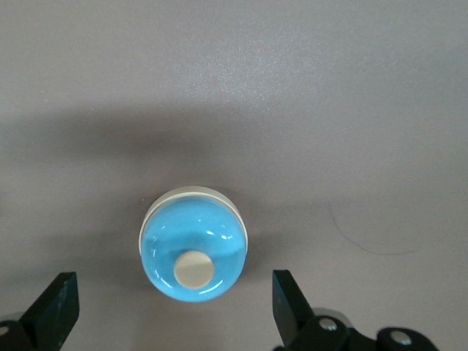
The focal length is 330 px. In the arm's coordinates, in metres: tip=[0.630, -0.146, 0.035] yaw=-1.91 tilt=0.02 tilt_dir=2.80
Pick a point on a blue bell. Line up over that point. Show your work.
Blue bell: pixel (195, 244)
Where the gripper would land: (175, 273)
Error right in the image ≈ 0.011 m
Error up in the image ≈ 0.013 m
Image right, in the arm's axes = (cos(yaw), sin(yaw)) = (cos(-1.91), sin(-1.91)) = (-0.333, -0.943)
Image up, in the arm's axes = (-sin(yaw), cos(yaw)) = (0.943, -0.333)
Move = error right × image right + error up × image up = 0.011 × (-0.333, -0.943) + 0.013 × (0.943, -0.333) = (0.009, -0.015) m
Target = tip + move = (0.630, -0.146) + (0.009, -0.015) = (0.639, -0.161) m
Distance to move = √(0.009² + (-0.015)²) = 0.017 m
Lined up to begin with (within 0.02 m)? 0.017 < 0.02, so yes
